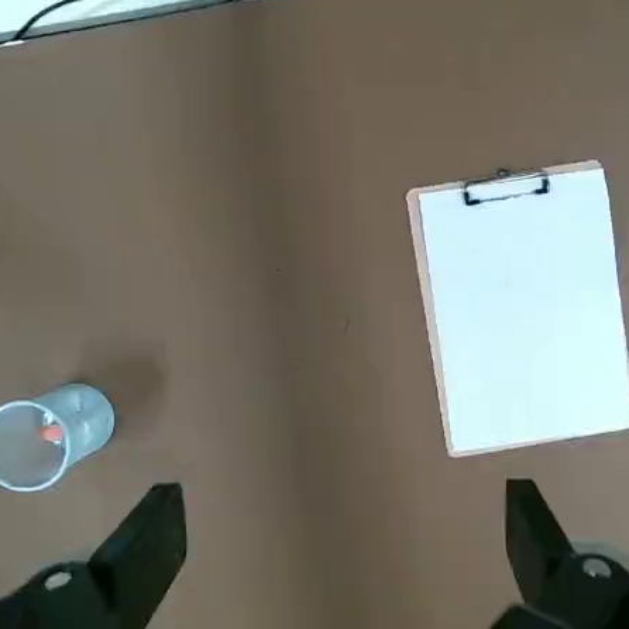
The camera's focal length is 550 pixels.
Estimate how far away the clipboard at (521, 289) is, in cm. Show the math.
Physical size ≈ 31.5 cm
Opposite edges: (503, 169), (544, 441)
Size in the image = √((544 − 503)² + (441 − 169)²) = 275 px
Depth = focal length × physical size / size in the image = 550 × 31.5 / 275 = 63.0 cm
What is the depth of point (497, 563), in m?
0.634
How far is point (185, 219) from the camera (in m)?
0.618
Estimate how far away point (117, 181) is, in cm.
61.6
